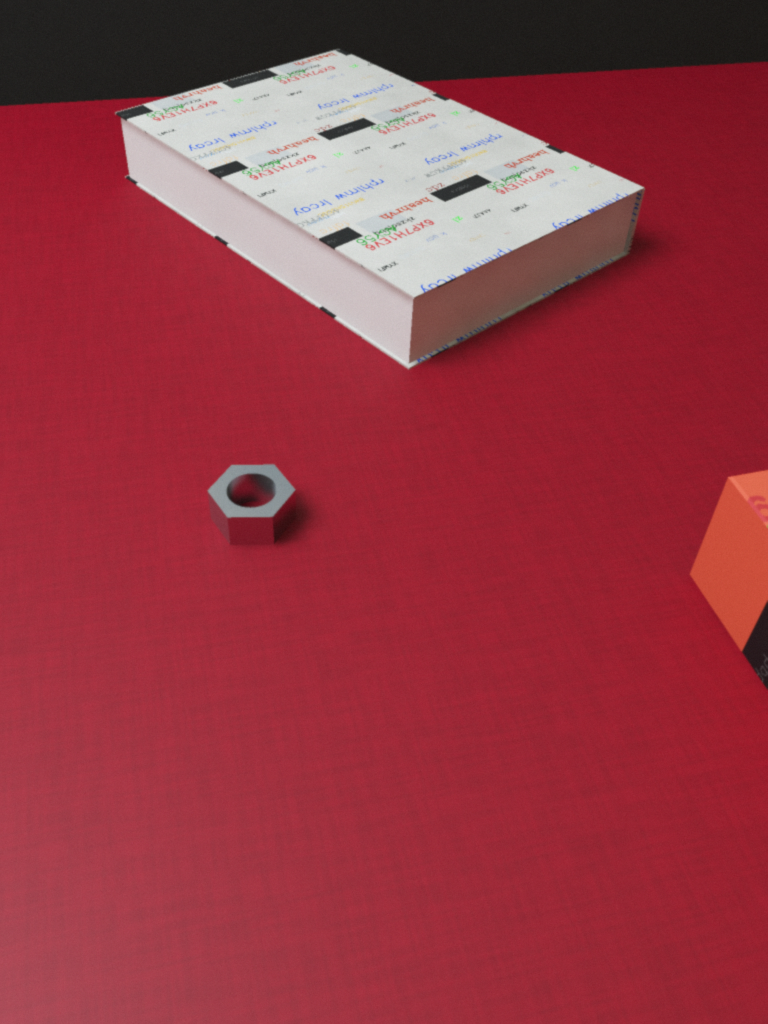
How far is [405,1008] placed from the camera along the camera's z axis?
22.5 cm

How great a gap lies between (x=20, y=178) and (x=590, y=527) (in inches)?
14.23

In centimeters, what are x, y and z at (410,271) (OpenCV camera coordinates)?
(1.1, -9.7, 39.0)

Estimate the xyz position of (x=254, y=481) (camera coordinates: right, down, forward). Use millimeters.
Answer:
(-45, -11, 335)

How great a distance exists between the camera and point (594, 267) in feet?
1.520

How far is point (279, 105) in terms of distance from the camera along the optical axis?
501 millimetres

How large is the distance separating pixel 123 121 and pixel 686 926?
1.451 feet

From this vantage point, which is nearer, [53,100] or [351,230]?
[351,230]

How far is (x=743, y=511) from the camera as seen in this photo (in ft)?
0.946

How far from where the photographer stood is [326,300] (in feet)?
1.397

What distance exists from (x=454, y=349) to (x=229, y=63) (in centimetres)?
45.1

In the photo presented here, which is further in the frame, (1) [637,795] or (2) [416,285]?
(2) [416,285]

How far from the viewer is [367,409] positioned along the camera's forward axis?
381 millimetres

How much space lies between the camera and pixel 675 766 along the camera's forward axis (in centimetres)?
27.3

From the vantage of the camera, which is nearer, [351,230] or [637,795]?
[637,795]

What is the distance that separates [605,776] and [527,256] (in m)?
0.238

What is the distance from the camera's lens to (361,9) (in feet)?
2.409
